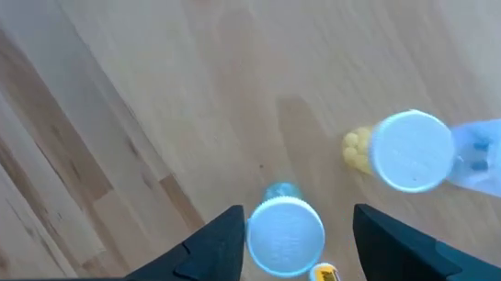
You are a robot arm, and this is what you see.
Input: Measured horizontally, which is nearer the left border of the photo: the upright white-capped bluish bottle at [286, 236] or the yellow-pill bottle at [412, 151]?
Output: the upright white-capped bluish bottle
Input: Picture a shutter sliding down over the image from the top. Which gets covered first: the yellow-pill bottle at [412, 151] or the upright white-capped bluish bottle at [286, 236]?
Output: the yellow-pill bottle
